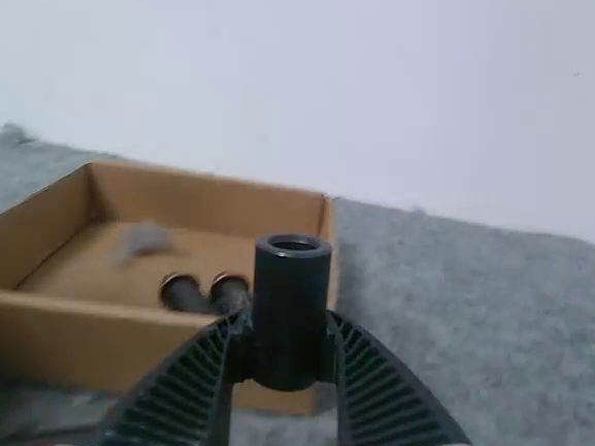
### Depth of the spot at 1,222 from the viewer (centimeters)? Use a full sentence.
The camera is separated from the spot at 1,222 by 23.1 cm.

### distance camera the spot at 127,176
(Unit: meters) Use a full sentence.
The z-distance from the camera to the spot at 127,176 is 0.305 m.

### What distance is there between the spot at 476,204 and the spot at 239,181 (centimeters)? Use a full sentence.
The straight-line distance between the spot at 476,204 and the spot at 239,181 is 20.9 cm.

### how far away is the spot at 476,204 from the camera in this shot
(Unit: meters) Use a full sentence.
The spot at 476,204 has a depth from the camera of 0.389 m.

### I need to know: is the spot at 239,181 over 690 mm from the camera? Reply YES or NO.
NO

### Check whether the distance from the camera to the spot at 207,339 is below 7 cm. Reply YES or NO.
NO

